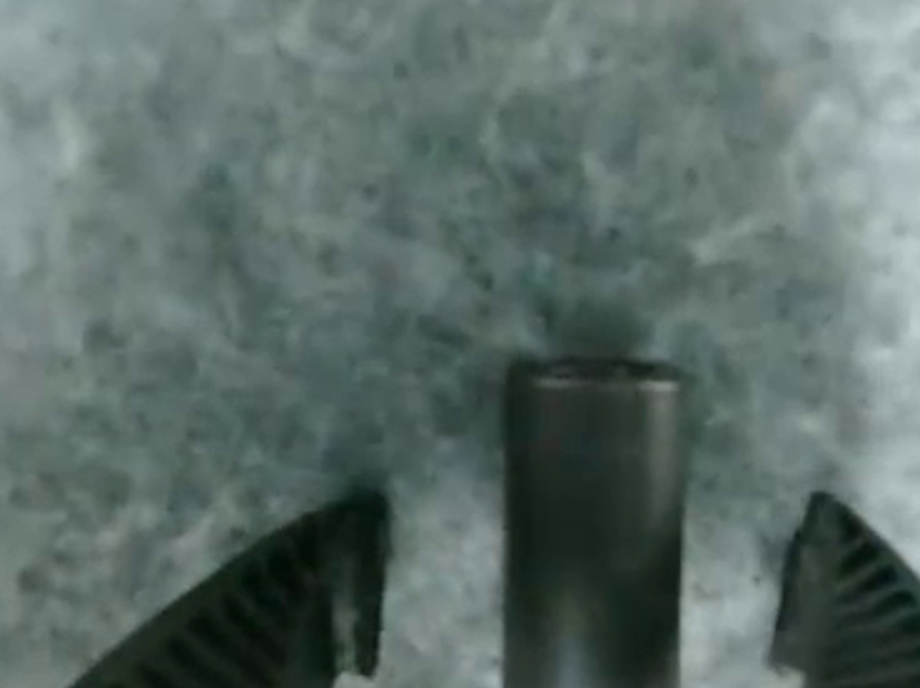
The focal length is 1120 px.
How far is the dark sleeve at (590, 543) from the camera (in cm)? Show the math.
Actual size ≈ 1.9 cm
Opposite edges: (508, 543), (682, 545)
Apparent size = √((682 - 508)² + (545 - 543)²) = 174 px
Distance = focal length × actual size / apparent size = 1120 × 1.9 / 174 = 12.2 cm
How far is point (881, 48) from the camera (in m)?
0.128
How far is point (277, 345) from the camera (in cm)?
13.2
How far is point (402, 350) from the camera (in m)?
0.133
